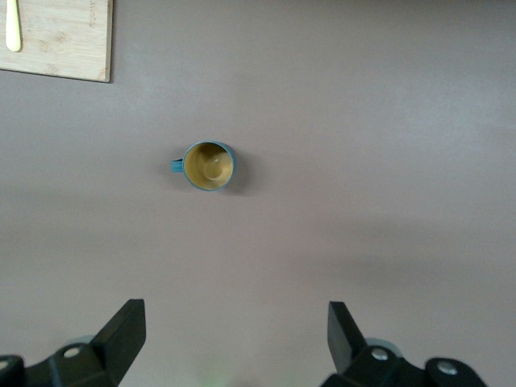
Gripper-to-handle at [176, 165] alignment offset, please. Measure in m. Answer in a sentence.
Lining up the fingers on the handle at [176, 165] means moving them 0.130m to the left and 0.066m up.
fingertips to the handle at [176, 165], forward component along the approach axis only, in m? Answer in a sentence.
The gripper's remaining advance to be level with the handle at [176, 165] is 0.384m.
